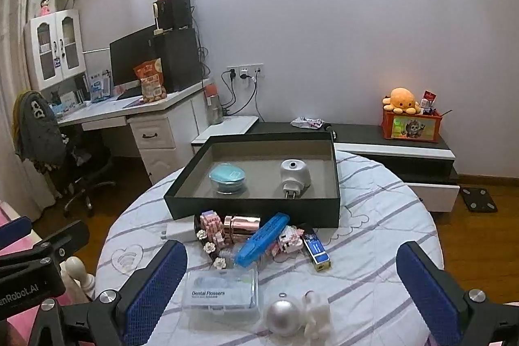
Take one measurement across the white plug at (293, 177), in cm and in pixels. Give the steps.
Actual size: about 5.0 cm
Edge pixels: (281, 179), (310, 176)
Size in pixels = sqrt((310 - 281)^2 + (179 - 176)^2) = 29 px
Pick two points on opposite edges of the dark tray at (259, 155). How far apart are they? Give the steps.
Actual size: about 29.8 cm
Edge pixels: (179, 175), (338, 180)
Size in pixels = sqrt((338 - 179)^2 + (180 - 175)^2) = 159 px
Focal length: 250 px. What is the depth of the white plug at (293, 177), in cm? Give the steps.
Depth = focal length * actual size / size in pixels = 250 * 5.0 / 29 = 43.1 cm
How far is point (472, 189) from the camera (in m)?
1.442
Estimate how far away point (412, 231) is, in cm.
33.8
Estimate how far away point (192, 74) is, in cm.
138.3
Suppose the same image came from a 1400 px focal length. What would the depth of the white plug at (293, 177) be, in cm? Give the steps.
Depth = focal length * actual size / size in pixels = 1400 * 5.0 / 29 = 241.4 cm
